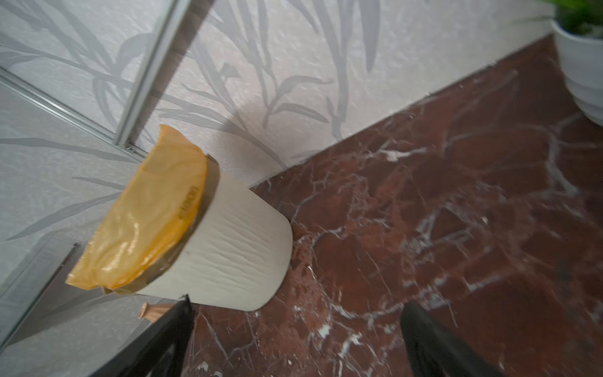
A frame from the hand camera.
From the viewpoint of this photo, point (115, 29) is 42.4 cm away.
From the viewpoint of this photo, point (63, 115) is 62.7 cm away.
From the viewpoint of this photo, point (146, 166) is 27.3 cm away.
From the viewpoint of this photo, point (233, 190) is 37.7 cm away.
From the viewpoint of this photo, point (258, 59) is 42.4 cm away.
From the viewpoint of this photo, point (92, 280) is 27.2 cm away.
